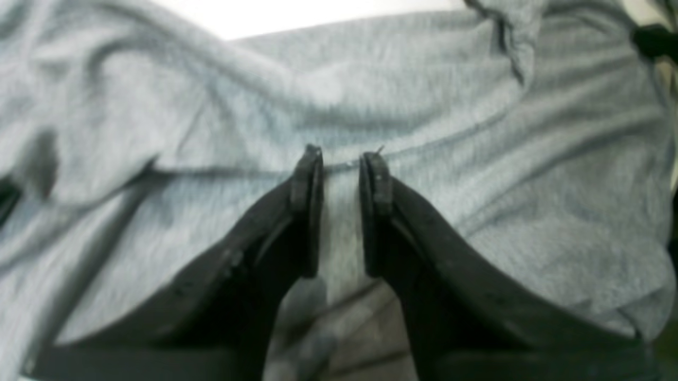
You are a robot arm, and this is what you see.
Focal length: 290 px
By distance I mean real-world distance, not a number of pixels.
1. dist the spot at pixel (506,321) to the spot at pixel (482,302)?
0.5cm
2. dist the spot at pixel (458,256) to the spot at pixel (493,327)?
1.8cm
3. Depth to the spot at pixel (506,321), please.
5.0cm
4. What's the distance to the spot at pixel (458,256) from the camera position?
6.6cm
5. Are the camera and the spot at pixel (493,327) separated by more than 3cm? Return a boolean.
True
6. Find the depth of the spot at pixel (188,317).
5.2cm
7. From the camera's point of view, is the spot at pixel (482,302) more than 3cm away? Return a boolean.
True
